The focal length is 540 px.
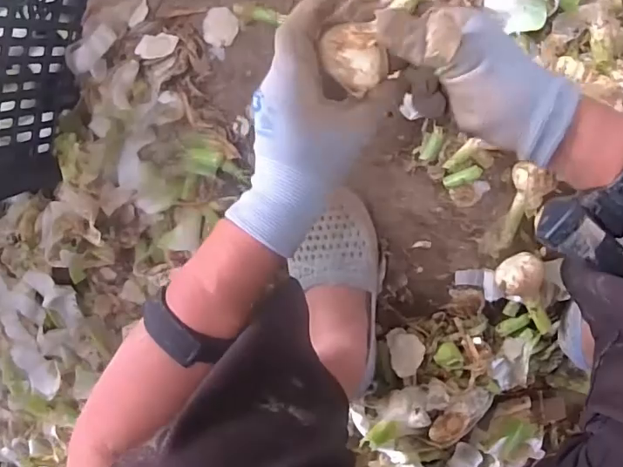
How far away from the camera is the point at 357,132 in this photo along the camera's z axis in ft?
1.074

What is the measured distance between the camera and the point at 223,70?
1.822 ft

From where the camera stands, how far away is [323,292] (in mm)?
554

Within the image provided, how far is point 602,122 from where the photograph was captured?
0.932 ft

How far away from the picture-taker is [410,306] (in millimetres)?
595

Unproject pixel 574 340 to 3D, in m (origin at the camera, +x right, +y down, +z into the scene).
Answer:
(0.292, 0.135, 0.556)

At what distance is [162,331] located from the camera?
0.340 meters

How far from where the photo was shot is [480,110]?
12.36 inches

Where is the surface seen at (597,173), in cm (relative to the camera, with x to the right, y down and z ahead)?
(17.6, -3.1, 30.0)

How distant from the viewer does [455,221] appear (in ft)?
1.841

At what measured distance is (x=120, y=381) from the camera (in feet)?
1.100

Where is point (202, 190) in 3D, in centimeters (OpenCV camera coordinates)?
(-12.0, -4.5, 58.3)
